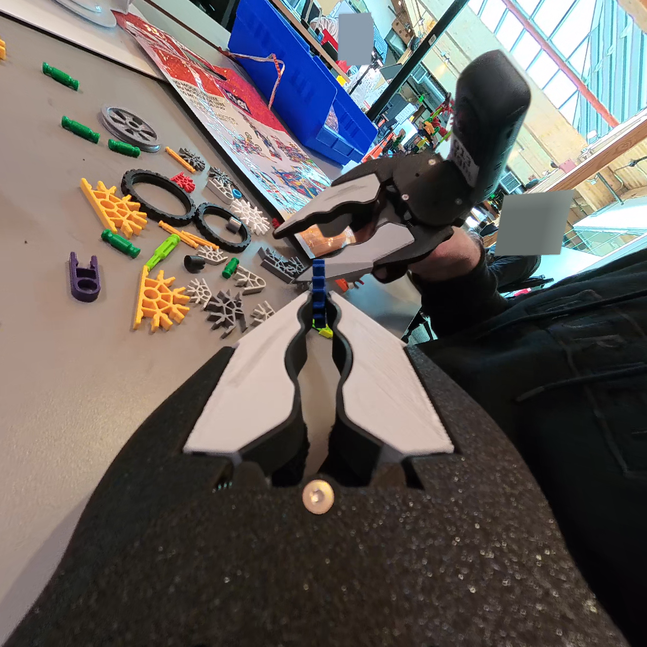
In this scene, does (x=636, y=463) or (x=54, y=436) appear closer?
(x=54, y=436)

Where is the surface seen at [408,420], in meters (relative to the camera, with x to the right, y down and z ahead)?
(0.022, 0.025, 0.070)

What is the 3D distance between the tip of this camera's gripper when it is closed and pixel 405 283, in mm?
361

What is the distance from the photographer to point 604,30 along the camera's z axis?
391.8cm

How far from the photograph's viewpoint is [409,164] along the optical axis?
0.23 m

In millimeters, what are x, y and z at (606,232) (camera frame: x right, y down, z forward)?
(4699, -1512, 4504)

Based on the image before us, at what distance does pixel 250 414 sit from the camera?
0.07m

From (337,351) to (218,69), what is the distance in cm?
52.5

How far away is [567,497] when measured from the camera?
0.527ft

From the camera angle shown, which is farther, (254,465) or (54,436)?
(54,436)

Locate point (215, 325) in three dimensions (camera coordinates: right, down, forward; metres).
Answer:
(-0.062, 0.001, 0.156)

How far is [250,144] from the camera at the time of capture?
334 mm

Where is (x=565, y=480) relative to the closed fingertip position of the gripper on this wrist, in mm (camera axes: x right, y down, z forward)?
(147, 111, 13)

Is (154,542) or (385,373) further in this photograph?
(385,373)

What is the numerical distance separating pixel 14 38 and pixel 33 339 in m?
0.23

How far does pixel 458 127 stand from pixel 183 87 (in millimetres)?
286

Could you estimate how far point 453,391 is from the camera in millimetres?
78

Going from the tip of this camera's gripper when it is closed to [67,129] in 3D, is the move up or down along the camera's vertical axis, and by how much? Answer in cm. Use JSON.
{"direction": "up", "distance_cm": 10.4}

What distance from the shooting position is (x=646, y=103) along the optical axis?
3.81 metres

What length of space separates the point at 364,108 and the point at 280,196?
12.110ft

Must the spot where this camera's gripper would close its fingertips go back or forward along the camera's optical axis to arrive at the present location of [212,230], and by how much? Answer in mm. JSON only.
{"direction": "forward", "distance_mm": 44}

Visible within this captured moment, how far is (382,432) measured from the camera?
6.7 centimetres

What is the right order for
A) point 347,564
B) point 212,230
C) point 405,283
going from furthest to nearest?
point 405,283
point 212,230
point 347,564

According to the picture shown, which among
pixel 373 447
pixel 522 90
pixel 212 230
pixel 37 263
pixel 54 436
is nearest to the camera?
pixel 373 447

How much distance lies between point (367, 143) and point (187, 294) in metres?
0.65

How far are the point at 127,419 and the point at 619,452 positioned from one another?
0.26 m

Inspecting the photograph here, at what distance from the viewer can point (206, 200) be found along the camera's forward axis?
22.2 cm
